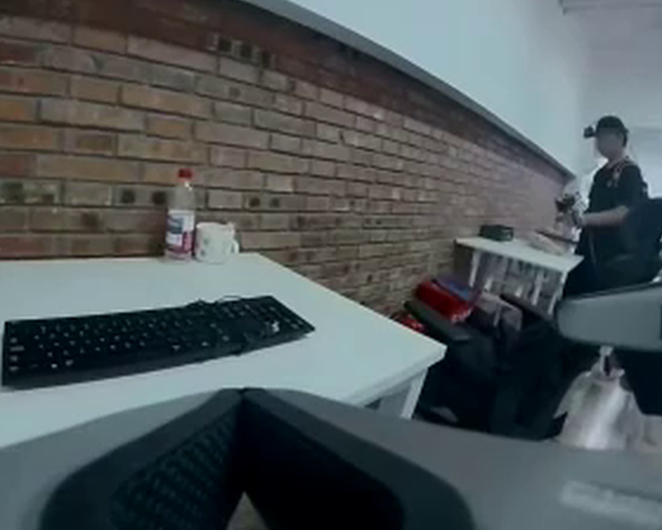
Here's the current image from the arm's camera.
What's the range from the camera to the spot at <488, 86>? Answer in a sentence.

Measured from the camera, the spot at <488, 86> is 1.603m away.

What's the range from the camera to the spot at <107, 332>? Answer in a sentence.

Measured from the camera, the spot at <107, 332> is 0.399m away.

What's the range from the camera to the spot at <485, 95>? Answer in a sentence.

Measured from the camera, the spot at <485, 95> is 1.597m away.

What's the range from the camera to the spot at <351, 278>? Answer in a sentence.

Measured from the camera, the spot at <351, 278> is 1.409m away.

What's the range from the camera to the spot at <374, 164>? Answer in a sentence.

Measured from the camera, the spot at <374, 164> is 1.332m away.

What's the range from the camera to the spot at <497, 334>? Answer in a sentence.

Measured from the camera, the spot at <497, 334> is 1.339m away.

